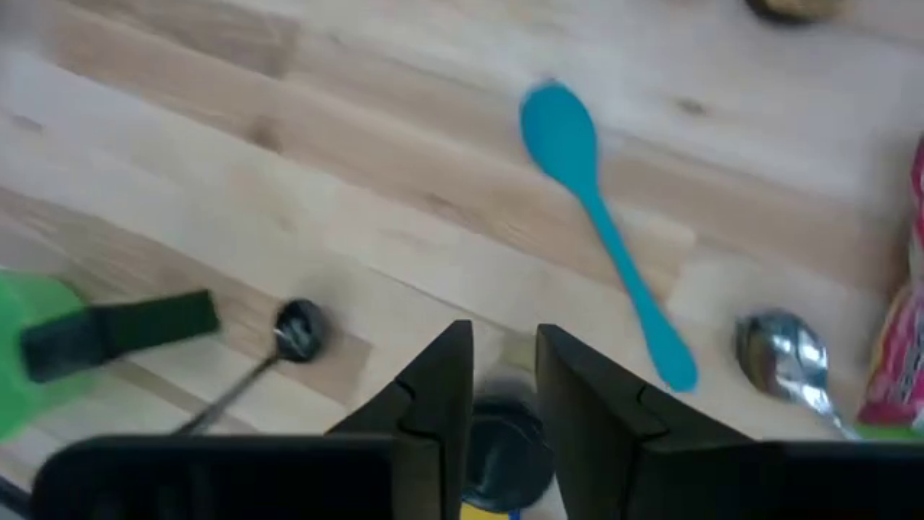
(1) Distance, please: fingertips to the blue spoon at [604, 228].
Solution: 0.161 m.
